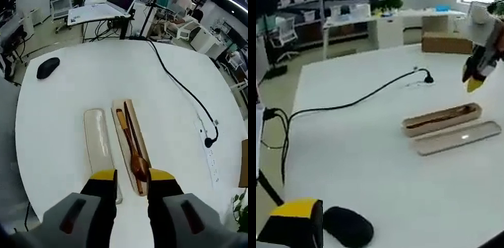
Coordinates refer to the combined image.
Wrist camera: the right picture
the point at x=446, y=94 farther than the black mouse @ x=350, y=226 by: 368 mm.
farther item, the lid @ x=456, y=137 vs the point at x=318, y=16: The point at x=318, y=16.
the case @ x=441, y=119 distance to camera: 552 mm.
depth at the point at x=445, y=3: 4005 mm.
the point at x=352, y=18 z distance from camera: 2707 mm.
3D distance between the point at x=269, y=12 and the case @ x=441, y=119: 4080 mm.
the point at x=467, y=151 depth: 458 mm.
